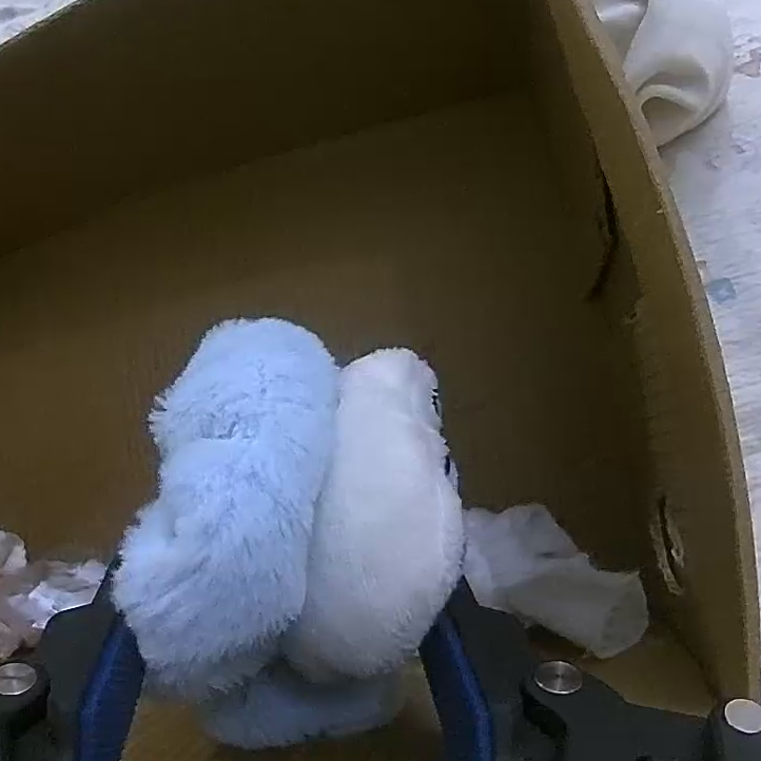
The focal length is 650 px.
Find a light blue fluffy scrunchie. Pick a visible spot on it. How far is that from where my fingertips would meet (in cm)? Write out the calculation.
Where the fingertips would meet: at (293, 571), depth ≈ 12.9 cm
Light blue fluffy scrunchie: at (208, 586), depth ≈ 8.5 cm
Ahead = object depth - fingertip depth = 8.5 - 12.9 = -4.4 cm
Right of the fingertips ≈ -1.2 cm
Down from the fingertips ≈ -1.0 cm
Distance = sqrt(ahead^2 + right^2 + down^2) = sqrt((-4.4)^2 + (-1.2)^2 + (-1.0)^2) = 4.7 cm
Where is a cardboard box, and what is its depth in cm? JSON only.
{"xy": [366, 120], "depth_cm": 21.0}
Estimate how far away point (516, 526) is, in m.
0.161
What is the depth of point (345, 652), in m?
0.089
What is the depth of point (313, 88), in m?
0.189
